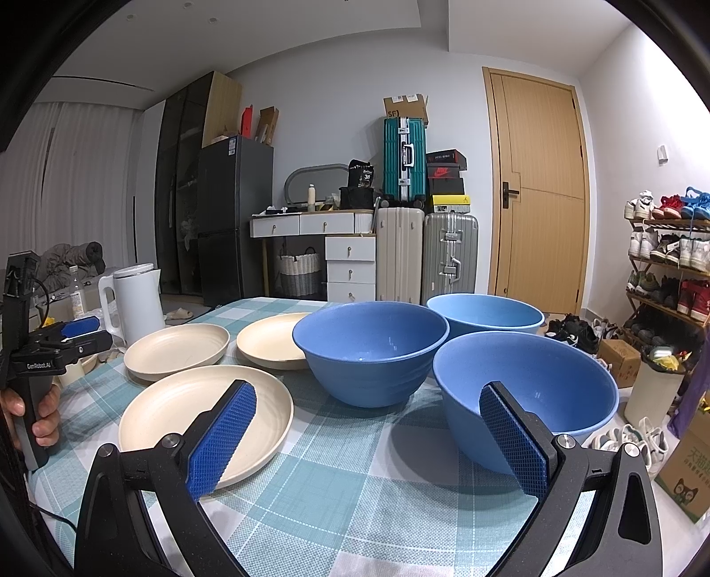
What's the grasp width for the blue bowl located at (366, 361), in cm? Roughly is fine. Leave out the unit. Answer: 12
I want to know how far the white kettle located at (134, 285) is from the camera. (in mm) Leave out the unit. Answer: 558
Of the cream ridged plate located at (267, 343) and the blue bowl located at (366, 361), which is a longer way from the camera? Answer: cream ridged plate
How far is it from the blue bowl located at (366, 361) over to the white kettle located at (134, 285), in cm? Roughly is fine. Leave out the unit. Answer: 74
